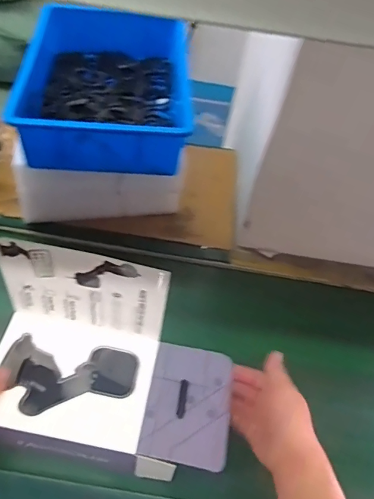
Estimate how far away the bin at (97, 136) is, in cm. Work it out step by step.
Edge pixels: (2, 111), (192, 110)
True span ≈ 33.7 cm
Span in pixels = √((192 - 2)² + (111 - 110)²) = 190 px
Focal length ≈ 430 px
Distance from the camera = focal length · true span / span in pixels = 430 · 33.7 / 190 = 76.3 cm
